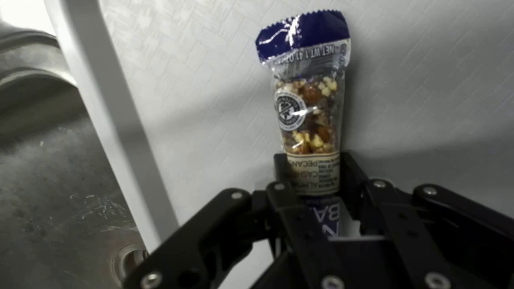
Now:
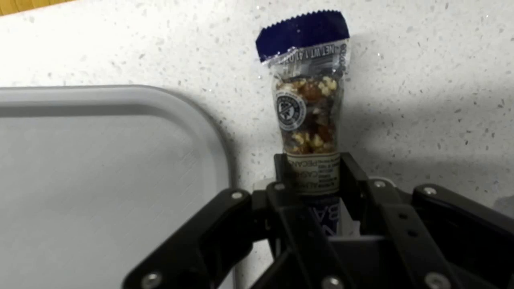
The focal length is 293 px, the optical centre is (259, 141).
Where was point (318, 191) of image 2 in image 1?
moved
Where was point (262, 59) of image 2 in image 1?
moved
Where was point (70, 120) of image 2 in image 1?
out of view
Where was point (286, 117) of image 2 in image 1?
moved
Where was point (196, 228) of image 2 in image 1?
on the gripper
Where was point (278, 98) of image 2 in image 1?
moved
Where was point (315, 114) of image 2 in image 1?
moved
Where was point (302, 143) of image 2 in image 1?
moved
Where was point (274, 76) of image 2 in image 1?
moved
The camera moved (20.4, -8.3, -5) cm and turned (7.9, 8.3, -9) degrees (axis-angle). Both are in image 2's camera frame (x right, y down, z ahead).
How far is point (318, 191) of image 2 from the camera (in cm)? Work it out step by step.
In image 1: it moved, so can't triangulate
Estimated depth ≈ 15.2 cm
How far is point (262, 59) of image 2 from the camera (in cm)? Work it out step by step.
In image 1: it moved, so can't triangulate
Estimated depth ≈ 14.5 cm
